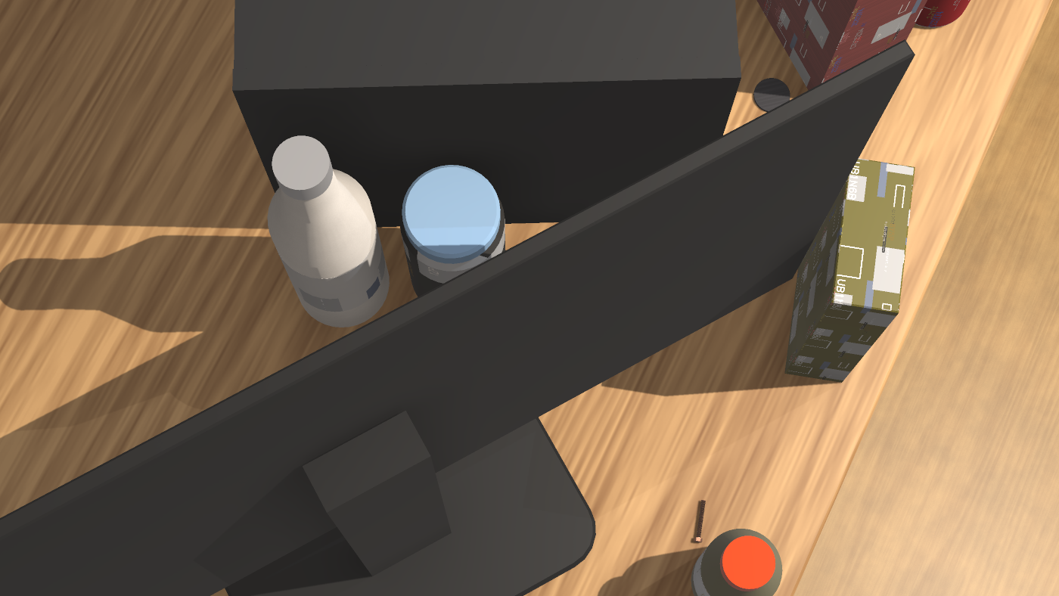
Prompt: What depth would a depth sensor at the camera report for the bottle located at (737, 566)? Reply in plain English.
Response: The range from the camera to the bottle located at (737, 566) is 100.2 cm.

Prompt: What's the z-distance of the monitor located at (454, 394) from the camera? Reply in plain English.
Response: From the lens, the monitor located at (454, 394) is about 87.3 cm away.

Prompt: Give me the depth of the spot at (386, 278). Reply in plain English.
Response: Seen from the camera, the spot at (386, 278) lies at a depth of 112.4 cm.

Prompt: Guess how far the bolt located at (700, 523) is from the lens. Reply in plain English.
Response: The distance between the lens and the bolt located at (700, 523) is 110.5 cm.

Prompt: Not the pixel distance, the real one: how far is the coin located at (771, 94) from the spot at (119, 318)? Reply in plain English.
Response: The distance from the coin located at (771, 94) to the spot at (119, 318) is 45.1 cm.

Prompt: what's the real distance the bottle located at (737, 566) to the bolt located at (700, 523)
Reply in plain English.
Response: A string stretched from the bottle located at (737, 566) to the bolt located at (700, 523) would measure 10.4 cm.

